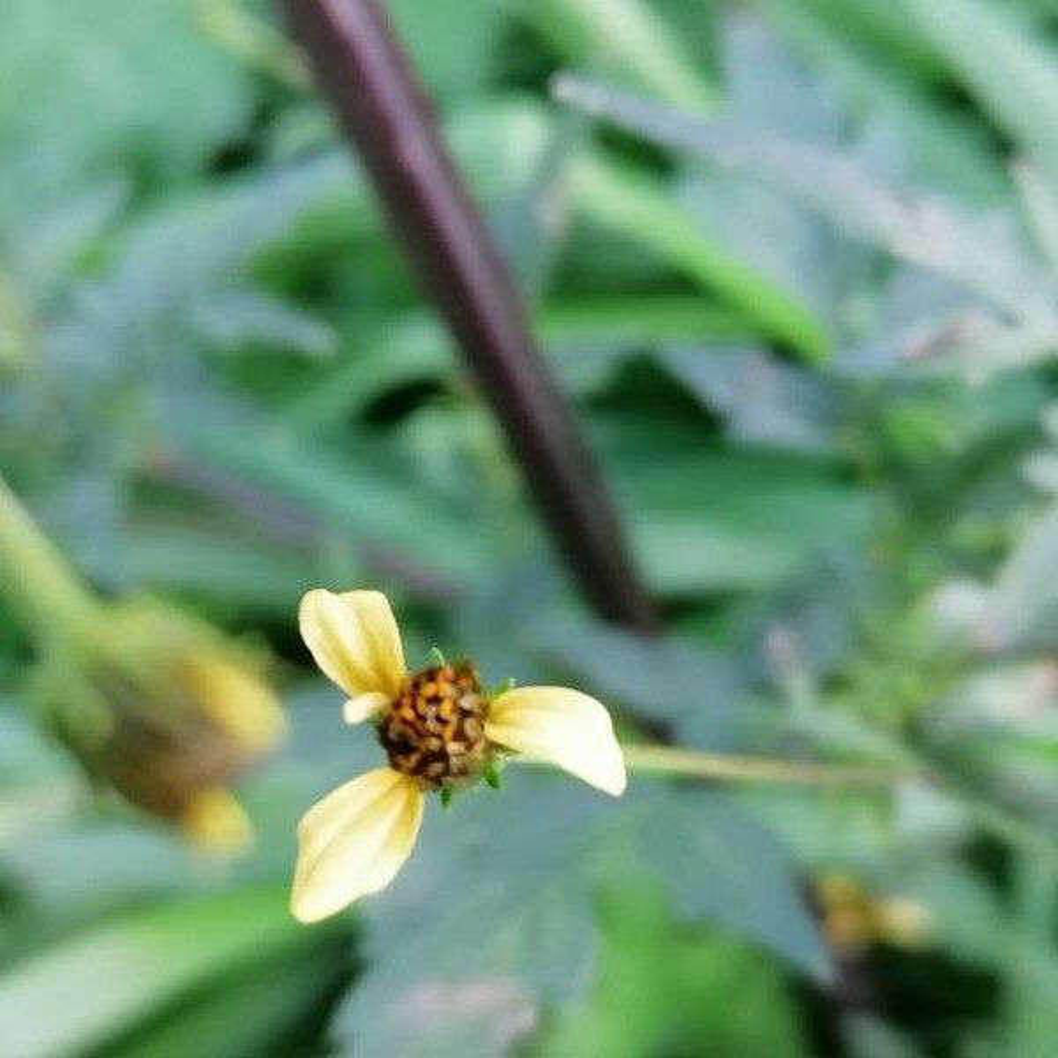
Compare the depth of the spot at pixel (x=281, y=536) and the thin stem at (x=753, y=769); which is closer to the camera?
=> The thin stem at (x=753, y=769).
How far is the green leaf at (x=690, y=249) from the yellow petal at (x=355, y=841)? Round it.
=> Approx. 4 inches.
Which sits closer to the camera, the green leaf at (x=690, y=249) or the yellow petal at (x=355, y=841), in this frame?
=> The yellow petal.
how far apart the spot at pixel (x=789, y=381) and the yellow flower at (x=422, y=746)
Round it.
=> Approx. 2 inches.
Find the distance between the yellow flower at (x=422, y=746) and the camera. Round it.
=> Approx. 4 inches.
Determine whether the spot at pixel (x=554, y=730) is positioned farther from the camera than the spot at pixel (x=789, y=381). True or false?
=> False.
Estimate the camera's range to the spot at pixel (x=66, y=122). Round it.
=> Approx. 10 inches.
